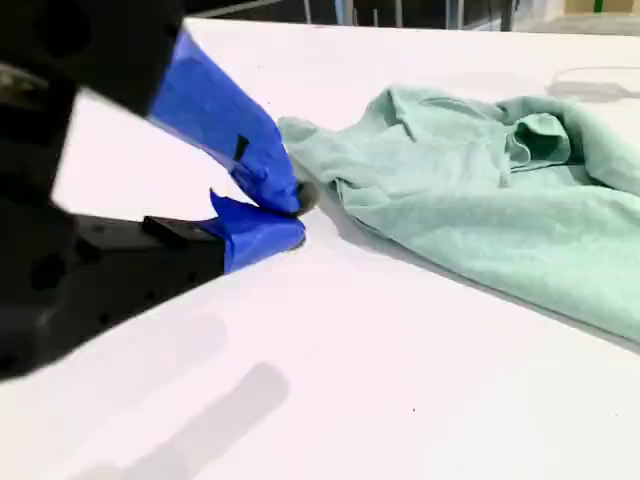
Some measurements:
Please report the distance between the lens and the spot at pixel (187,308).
6.5 inches.
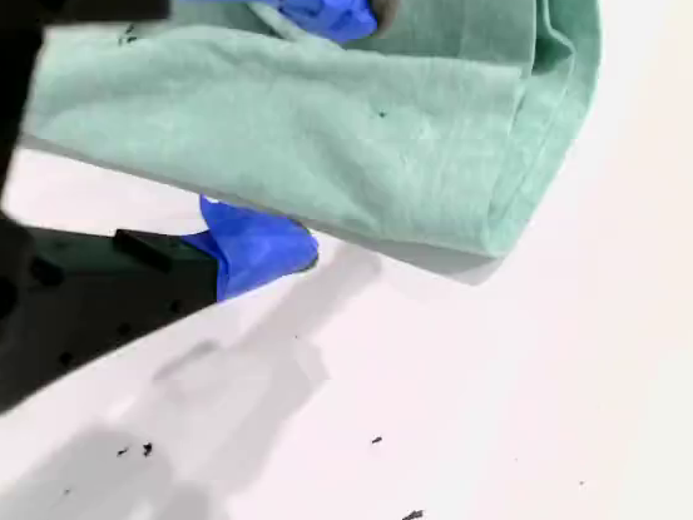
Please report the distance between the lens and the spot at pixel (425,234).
6.7 inches.
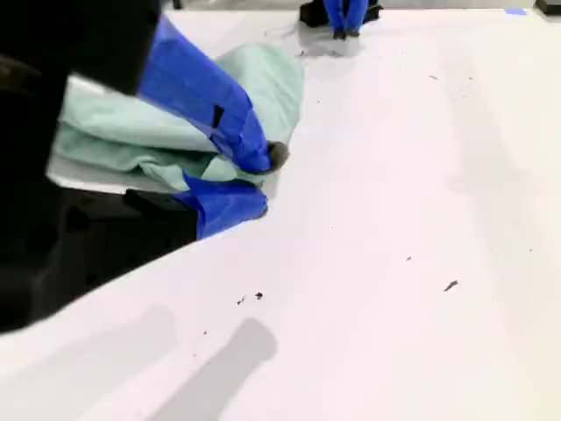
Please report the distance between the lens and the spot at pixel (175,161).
8.2 inches.
